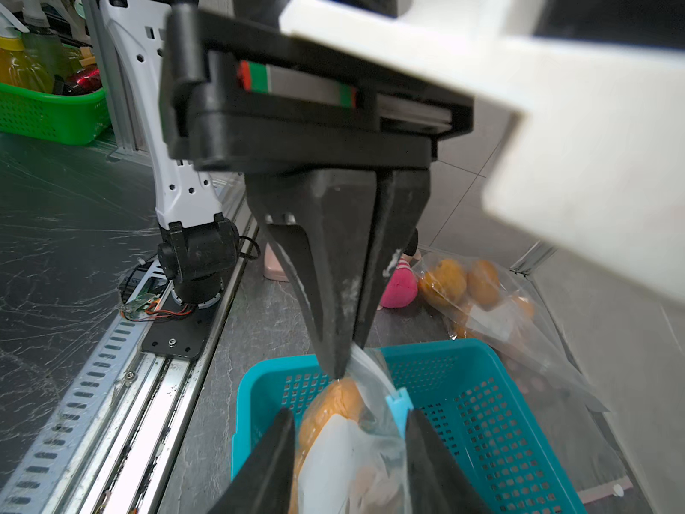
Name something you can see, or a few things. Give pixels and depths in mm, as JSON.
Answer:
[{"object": "yellow spray bottle", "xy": [13, 61], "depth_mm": 491}]

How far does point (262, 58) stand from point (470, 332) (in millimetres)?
507

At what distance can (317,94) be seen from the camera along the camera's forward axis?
7.3cm

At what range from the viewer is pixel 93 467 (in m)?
0.301

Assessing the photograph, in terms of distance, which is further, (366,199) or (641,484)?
(641,484)

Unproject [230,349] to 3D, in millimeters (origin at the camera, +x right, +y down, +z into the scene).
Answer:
(-157, 123, 416)

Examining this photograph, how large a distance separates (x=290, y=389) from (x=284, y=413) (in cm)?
26.6

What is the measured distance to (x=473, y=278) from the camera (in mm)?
546

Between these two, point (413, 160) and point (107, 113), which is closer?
point (413, 160)

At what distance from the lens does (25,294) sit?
15.29 inches

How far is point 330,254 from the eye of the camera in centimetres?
8.7

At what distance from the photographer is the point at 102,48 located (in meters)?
0.497

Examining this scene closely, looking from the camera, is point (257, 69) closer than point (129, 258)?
Yes

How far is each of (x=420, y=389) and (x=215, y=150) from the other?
445 mm

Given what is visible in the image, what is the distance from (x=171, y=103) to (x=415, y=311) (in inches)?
21.20

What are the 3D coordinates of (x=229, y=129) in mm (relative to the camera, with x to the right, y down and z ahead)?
(-24, -26, 64)

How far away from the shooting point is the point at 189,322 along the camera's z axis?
41.5cm

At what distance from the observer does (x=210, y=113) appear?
63 mm
